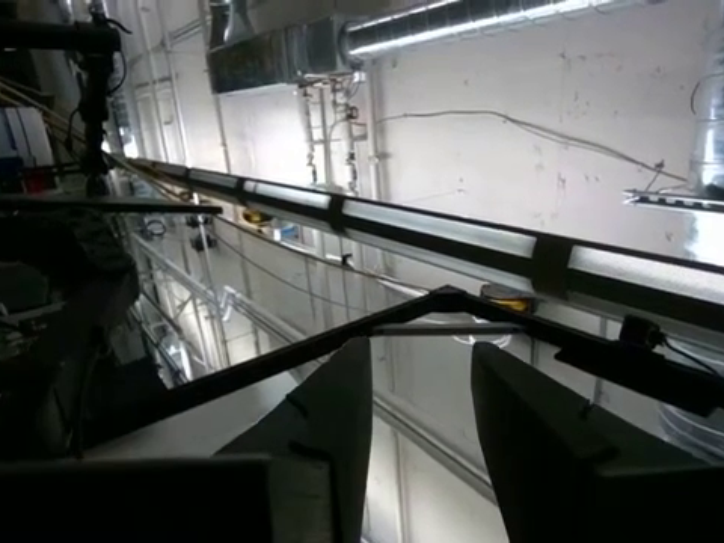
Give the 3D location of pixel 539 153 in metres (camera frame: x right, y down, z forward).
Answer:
(0.858, -0.572, 2.324)

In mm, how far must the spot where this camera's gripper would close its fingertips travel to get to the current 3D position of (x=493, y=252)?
1553

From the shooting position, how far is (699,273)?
108.5 centimetres

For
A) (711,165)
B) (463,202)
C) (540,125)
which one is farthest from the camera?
(463,202)

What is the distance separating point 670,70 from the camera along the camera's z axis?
1.801 m

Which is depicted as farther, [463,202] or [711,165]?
[463,202]

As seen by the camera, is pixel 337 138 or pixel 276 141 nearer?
pixel 337 138

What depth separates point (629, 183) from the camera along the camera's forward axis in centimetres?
200.3

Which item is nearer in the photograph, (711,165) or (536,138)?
(711,165)

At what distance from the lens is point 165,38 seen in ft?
16.654

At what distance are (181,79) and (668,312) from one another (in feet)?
17.405

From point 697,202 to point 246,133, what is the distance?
149.70 inches

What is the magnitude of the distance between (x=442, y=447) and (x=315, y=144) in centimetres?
234.9

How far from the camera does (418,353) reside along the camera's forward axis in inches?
136.97

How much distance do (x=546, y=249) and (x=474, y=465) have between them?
2201 mm

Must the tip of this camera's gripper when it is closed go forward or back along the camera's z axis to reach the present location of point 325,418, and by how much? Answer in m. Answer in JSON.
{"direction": "back", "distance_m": 0.039}

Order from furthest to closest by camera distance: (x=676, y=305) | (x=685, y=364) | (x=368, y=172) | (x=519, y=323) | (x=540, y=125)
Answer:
(x=368, y=172) > (x=540, y=125) > (x=676, y=305) > (x=519, y=323) > (x=685, y=364)

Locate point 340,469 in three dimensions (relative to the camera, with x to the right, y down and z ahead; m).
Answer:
(-0.003, 0.027, 0.066)

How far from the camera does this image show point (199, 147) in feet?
17.018

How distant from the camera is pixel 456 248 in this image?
174.3cm

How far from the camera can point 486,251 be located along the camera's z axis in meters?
1.631

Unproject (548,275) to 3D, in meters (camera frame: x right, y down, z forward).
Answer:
(0.550, 0.011, 1.417)

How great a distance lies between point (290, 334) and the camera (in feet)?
13.929

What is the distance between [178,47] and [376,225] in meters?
4.187

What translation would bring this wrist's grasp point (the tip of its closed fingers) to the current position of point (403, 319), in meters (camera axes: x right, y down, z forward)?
(0.079, 0.086, 0.977)

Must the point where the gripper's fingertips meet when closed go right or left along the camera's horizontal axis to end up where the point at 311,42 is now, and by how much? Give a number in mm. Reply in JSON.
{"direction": "left", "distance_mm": 330}

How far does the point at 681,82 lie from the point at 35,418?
2185 millimetres
